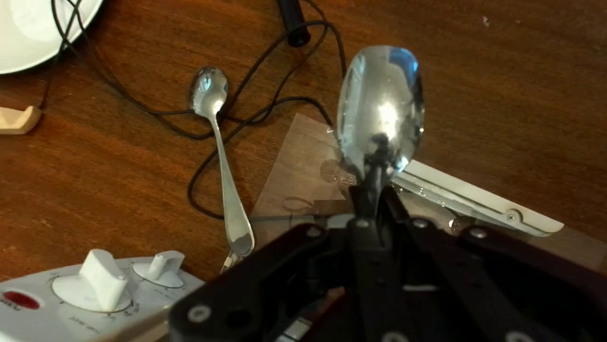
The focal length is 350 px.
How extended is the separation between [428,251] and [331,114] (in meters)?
0.256

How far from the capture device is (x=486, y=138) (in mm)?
335

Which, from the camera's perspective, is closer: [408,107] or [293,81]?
[408,107]

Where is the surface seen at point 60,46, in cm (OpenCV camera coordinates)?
(-24.0, -12.3, 34.1)

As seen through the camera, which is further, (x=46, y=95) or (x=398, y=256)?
(x=46, y=95)

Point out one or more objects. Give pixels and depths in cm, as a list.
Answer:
- oven knobs [101,280]: 18.2 cm
- silver spoon [381,105]: 14.9 cm

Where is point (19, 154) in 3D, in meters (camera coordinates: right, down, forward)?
(-0.294, -0.018, 0.358)

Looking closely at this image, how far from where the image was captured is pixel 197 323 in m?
0.081

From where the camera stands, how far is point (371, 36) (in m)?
0.358

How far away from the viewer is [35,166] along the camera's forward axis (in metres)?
0.355

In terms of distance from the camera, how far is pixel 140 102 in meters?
0.359

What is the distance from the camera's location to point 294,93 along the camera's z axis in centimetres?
35.2

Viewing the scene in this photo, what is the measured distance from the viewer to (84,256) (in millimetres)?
337

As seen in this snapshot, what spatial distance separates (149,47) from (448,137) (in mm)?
321

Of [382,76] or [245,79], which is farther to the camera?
[245,79]

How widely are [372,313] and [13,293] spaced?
0.170 meters

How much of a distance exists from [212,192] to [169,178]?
0.153 feet

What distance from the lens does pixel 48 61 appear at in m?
0.372
